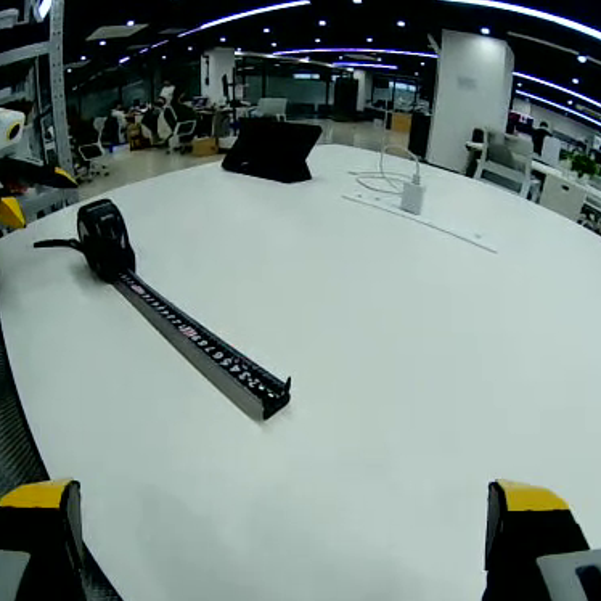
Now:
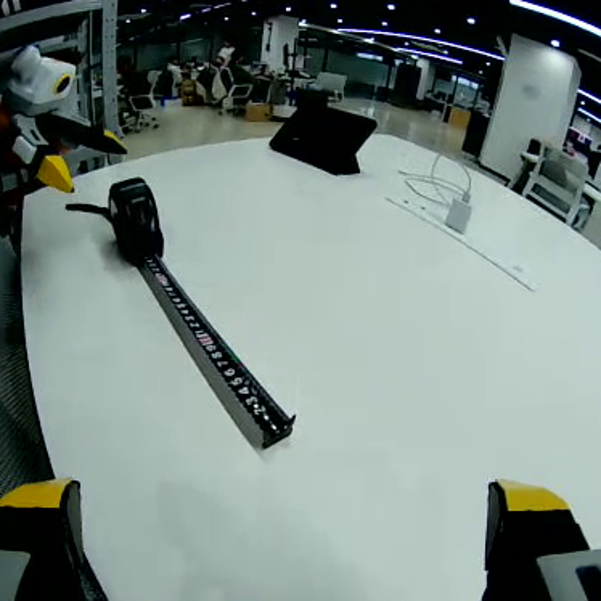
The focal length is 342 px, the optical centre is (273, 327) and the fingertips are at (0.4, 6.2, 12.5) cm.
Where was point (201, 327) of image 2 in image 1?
[183, 322]
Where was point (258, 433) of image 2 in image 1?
[257, 403]
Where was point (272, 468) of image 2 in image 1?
[274, 439]
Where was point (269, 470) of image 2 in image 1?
[271, 441]
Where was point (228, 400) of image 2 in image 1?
[221, 381]
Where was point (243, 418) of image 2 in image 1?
[238, 394]
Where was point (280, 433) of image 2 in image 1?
[279, 399]
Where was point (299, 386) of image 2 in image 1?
[293, 365]
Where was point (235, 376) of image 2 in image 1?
[224, 358]
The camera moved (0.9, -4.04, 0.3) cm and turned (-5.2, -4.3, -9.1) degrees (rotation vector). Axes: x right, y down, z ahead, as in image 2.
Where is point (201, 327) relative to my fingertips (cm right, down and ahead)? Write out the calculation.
Match in image 1: (183, 322)
Lens distortion: small
Corrected for the turn = (183, 322) rotated by (5.2, 4.3, 9.1) degrees = (214, 279)
Disparity in y = 279 - 327 = -48 px
Pixels from centre = 279 - 327 = -48 px
Depth = (focal length * move down - pixels from centre * move ahead) / disparity = (342 * (-4.04) - (-48) * 0.3) / (-48) = (-1381.68 - (-14.4)) / (-48) = -1367.28 / (-48) = 28.5 cm
Right of the camera = (x - centre x) * depth / focal length = (201 - 273) * 28.5 / 342 = -6.0 cm
Down from the camera = (y - centre y) * depth / focal length = (327 - 327) * 28.5 / 342 = 0.0 cm
From the fingertips = (right, down, depth) - fingertips = (-6.0, 0.0, 28.5) - (0.4, 6.2, 12.5) = (-6.4, -6.2, 16.0) cm
Between the fingers? no
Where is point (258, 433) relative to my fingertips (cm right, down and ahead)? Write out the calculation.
Match in image 1: (257, 403)
Lens distortion: small
Corrected for the turn = (257, 403) rotated by (5.2, 4.3, 9.1) degrees = (273, 370)
Disparity in y = 370 - 433 = -63 px
Pixels from centre = 370 - 327 = 43 px
Depth = (focal length * move down - pixels from centre * move ahead) / disparity = (342 * (-4.04) - 43 * 0.3) / (-63) = (-1381.68 - 12.9) / (-63) = -1394.58 / (-63) = 22.1 cm
Right of the camera ≈ -1.0 cm
Down from the camera ≈ 7.1 cm
From the fingertips = (right, down, depth) - fingertips = (-1.0, 7.1, 22.1) - (0.4, 6.2, 12.5) = (-1.4, 0.9, 9.6) cm
Between the fingers? no
